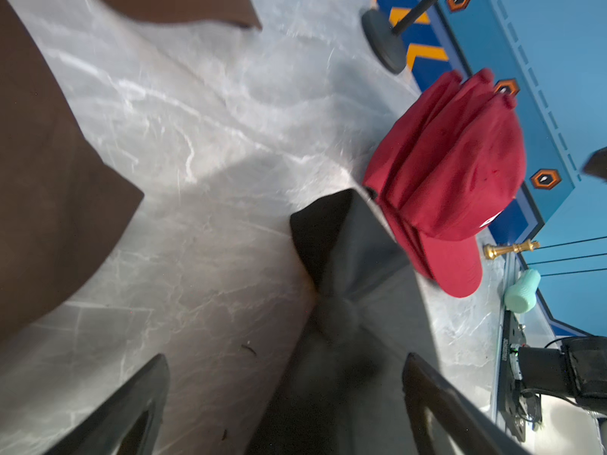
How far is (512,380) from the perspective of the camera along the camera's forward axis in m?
0.434

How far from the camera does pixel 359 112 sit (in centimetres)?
35.4

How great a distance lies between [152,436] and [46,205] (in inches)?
3.15

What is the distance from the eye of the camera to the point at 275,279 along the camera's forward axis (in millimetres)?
200

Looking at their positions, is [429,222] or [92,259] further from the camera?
[429,222]

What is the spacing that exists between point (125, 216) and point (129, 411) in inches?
3.68

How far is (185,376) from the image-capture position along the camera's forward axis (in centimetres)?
14.4

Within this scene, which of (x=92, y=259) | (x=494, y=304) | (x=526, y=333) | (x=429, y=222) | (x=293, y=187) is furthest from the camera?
(x=526, y=333)

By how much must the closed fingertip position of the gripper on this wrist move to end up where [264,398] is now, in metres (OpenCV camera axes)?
(-0.021, 0.058, 0.075)

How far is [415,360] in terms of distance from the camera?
0.091 metres

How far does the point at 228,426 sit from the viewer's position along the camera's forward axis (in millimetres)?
153

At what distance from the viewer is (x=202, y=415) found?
145mm

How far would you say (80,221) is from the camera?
0.100 meters

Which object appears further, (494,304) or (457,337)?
(494,304)

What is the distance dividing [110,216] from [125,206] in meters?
0.014

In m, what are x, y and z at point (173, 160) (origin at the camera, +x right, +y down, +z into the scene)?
(-0.089, -0.043, 0.169)

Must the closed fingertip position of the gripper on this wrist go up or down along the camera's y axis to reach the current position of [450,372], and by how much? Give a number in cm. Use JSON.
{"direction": "down", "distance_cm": 12.0}

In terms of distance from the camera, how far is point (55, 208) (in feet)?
0.277

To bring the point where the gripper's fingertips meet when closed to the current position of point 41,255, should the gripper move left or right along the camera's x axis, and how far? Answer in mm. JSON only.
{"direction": "left", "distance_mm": 79}

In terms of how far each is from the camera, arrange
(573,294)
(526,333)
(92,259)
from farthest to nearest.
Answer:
1. (573,294)
2. (526,333)
3. (92,259)

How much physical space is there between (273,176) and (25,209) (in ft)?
0.544

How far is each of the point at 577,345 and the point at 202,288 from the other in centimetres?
52.9

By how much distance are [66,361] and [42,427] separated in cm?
2.4

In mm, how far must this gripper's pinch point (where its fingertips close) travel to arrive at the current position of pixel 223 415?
90

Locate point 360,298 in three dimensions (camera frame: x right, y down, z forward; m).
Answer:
(0.024, 0.028, 0.111)

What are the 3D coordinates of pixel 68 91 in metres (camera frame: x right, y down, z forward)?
(-0.137, -0.074, 0.139)

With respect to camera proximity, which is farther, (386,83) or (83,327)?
(386,83)
